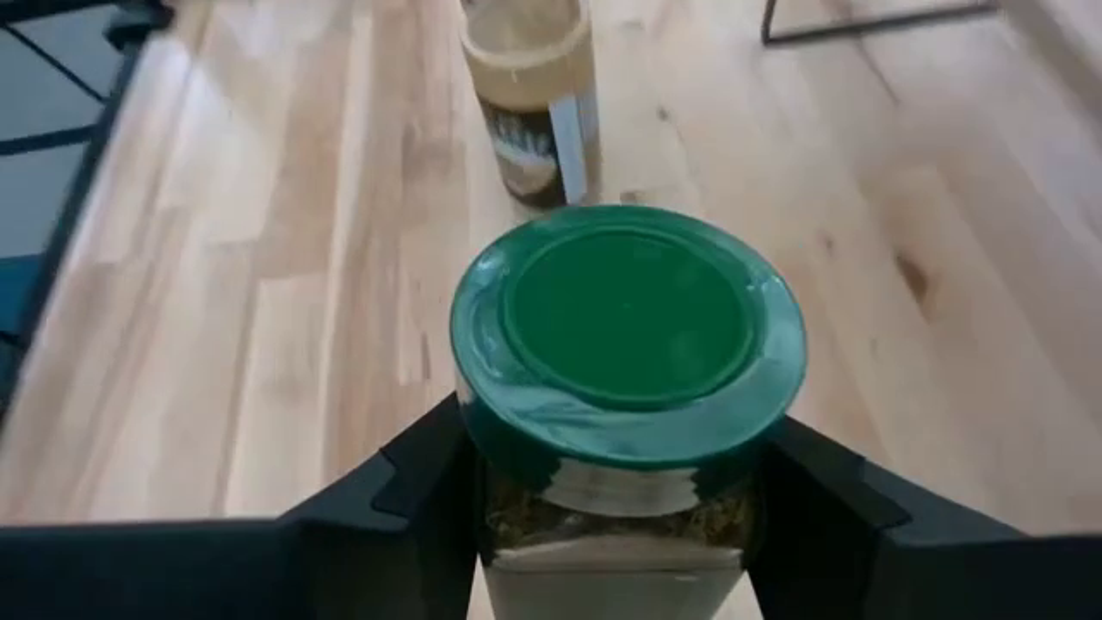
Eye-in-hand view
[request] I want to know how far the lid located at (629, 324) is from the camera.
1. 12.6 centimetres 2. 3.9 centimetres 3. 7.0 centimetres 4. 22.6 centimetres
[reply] 3
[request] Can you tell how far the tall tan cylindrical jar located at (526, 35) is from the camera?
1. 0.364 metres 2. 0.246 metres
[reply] 2
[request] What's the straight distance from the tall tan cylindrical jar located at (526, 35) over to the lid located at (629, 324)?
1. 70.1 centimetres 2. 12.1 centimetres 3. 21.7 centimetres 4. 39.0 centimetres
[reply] 3
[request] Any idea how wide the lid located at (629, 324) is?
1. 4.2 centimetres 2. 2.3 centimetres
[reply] 1
